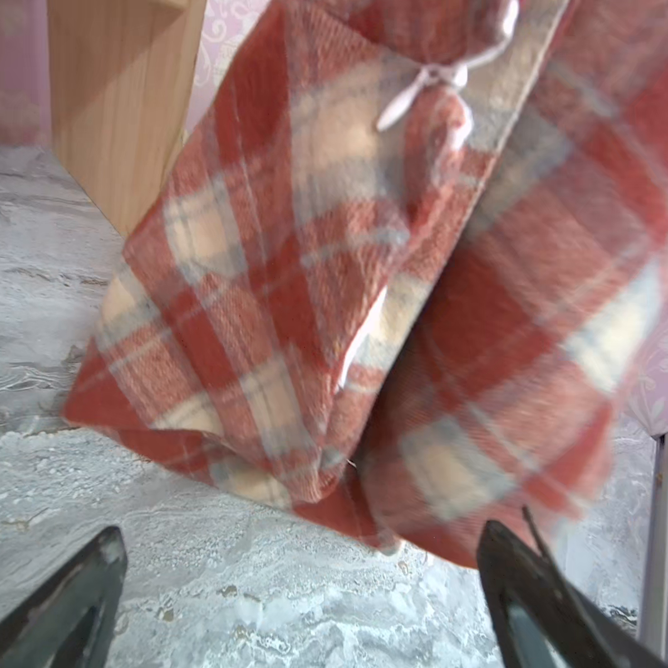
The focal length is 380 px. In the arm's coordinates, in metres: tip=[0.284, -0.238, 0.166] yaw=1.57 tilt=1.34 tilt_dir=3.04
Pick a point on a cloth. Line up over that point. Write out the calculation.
Cloth: pixel (324, 235)
Spot straight below the gripper: (184, 662)
Error right in the image ≈ -0.006 m (measured parallel to the ground, though from here the point appears right of the landing spot)
Error up in the image ≈ 0.083 m
Image right, in the arm's axes = (cos(yaw), sin(yaw)) = (cos(1.57), sin(1.57)) = (0.001, 1.000)
Image up, in the arm's axes = (-sin(yaw), cos(yaw)) = (-1.000, 0.001)
Move = error right * image right + error up * image up = -0.006 * (0.001, 1.000) + 0.083 * (-1.000, 0.001) = (-0.083, -0.006) m
New position = tip + move = (0.284, -0.238) + (-0.083, -0.006) = (0.201, -0.244) m
Length of the move = sqrt((-0.083)^2 + (-0.006)^2) = 0.083 m
Lined up to begin with (within 0.02 m)? 0.083 >= 0.02, so no
